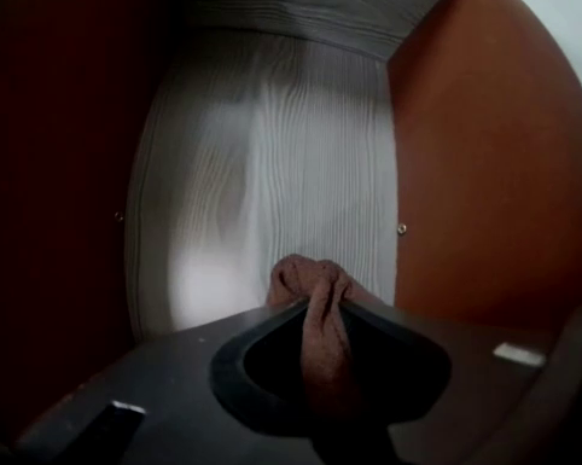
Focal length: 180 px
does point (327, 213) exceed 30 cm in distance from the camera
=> No
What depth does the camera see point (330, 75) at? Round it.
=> About 0.12 m
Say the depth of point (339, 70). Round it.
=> About 0.12 m
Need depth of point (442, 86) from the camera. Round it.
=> About 0.07 m
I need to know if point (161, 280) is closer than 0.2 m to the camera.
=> Yes
